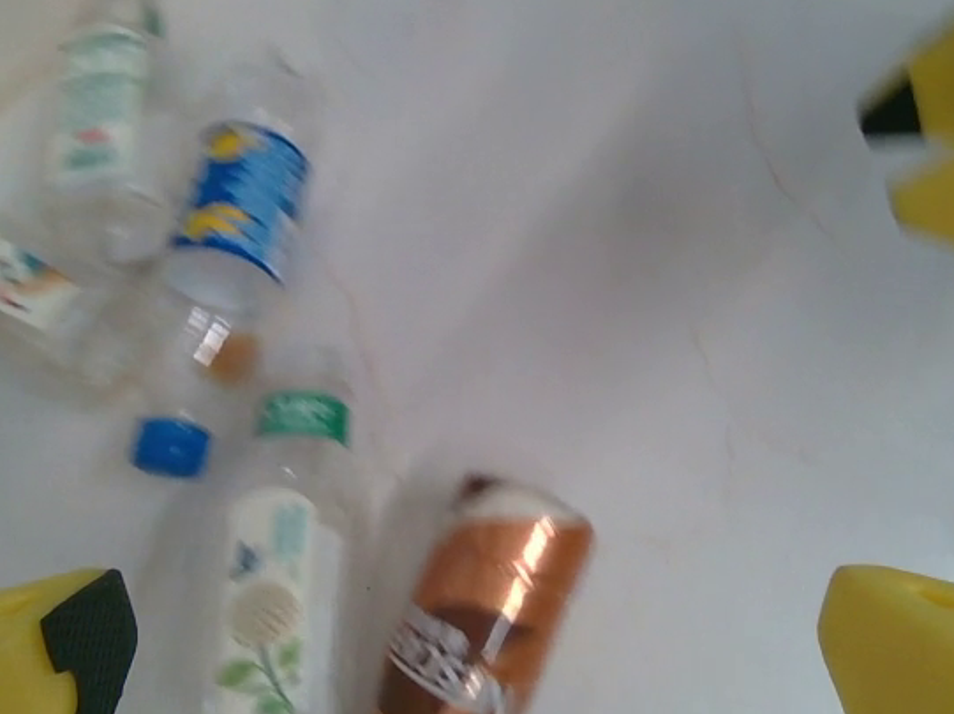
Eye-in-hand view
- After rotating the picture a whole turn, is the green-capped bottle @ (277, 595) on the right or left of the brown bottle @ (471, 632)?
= left
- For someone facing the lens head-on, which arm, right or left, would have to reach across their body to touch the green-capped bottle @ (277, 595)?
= left
